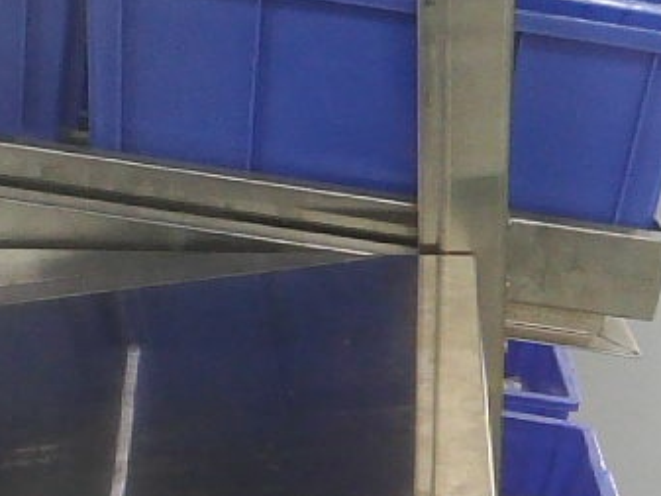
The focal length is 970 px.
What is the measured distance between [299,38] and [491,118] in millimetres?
163

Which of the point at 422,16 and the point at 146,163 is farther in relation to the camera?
the point at 146,163

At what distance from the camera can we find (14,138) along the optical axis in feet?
2.573

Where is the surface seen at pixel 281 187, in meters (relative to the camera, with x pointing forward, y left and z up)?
(0.736, 0.036, 0.046)

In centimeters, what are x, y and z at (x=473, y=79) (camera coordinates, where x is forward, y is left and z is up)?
(66.0, -9.7, 11.5)

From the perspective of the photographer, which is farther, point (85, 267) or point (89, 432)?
point (85, 267)

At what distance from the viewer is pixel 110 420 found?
466 mm

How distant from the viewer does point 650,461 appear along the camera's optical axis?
1751 mm

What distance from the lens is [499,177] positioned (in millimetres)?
675

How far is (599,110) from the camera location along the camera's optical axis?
71.1 cm

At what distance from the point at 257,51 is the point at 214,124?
66 mm

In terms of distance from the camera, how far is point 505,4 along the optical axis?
2.104ft

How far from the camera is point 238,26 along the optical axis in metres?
0.736

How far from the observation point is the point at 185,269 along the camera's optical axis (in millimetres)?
673

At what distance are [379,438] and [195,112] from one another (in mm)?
396

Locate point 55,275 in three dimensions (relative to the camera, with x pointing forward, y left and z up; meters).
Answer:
(0.680, 0.185, -0.019)

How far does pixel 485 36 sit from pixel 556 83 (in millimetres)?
85

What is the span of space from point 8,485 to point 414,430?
17.5 centimetres

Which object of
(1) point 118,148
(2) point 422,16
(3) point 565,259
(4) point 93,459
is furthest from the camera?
(1) point 118,148

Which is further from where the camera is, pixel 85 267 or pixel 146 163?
pixel 146 163

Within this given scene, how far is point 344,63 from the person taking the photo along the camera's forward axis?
2.406 feet

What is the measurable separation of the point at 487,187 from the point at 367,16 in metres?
0.155

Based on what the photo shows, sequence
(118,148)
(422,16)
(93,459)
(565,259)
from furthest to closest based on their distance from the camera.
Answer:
(118,148), (565,259), (422,16), (93,459)
